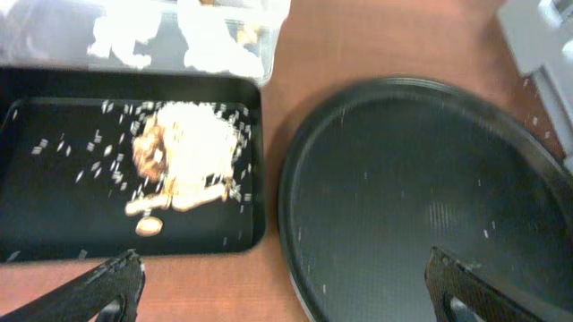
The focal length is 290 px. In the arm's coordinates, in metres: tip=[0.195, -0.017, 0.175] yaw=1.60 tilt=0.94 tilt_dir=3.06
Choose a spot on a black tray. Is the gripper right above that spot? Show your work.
Black tray: at (45, 206)
Spot straight below the gripper: (254, 293)
Offset right in the image: about -0.194 m
Offset up in the image: about 0.069 m
Image right, in the arm's axes = (cos(yaw), sin(yaw)) = (cos(1.60), sin(1.60)) = (-0.029, 1.000)
Image up, in the arm's axes = (-sin(yaw), cos(yaw)) = (-1.000, -0.029)
Move = offset right * image right + offset up * image up = -0.194 * (-0.029, 1.000) + 0.069 * (-1.000, -0.029) = (-0.063, -0.196) m
Goal = tip + move = (0.195, -0.017) + (-0.063, -0.196) = (0.132, -0.213) m
Length of the move = sqrt((-0.063)^2 + (-0.196)^2) = 0.206 m
Lined up (within 0.02 m)? 0.206 >= 0.02, so no
